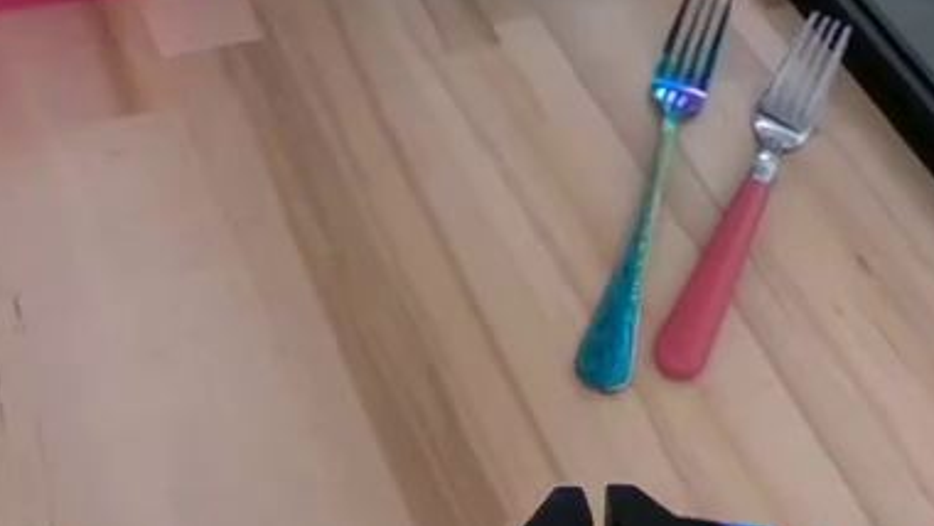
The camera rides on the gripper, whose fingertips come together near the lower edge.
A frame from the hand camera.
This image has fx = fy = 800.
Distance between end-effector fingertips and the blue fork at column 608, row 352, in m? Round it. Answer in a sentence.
Measured from the fingertips, the blue fork at column 608, row 352 is 0.18 meters away.
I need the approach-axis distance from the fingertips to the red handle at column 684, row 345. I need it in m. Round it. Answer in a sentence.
The forward offset of the red handle at column 684, row 345 from the gripper's fingertips along the gripper's pointing direction is 0.18 meters.
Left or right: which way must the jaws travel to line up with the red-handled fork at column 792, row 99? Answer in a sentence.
The side of the gripper that the red-handled fork at column 792, row 99 is on is the right.
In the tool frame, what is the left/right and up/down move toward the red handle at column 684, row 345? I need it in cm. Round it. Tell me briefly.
Shift 5 centimeters right and 3 centimeters down.
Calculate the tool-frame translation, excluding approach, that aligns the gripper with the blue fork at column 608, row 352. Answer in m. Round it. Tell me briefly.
You'd move 0.02 meters right and 0.04 meters down.
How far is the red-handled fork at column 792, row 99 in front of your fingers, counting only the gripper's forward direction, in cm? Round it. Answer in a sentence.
Looking down the gripper's axis, the fingertips are behind the red-handled fork at column 792, row 99 by 28 centimeters.
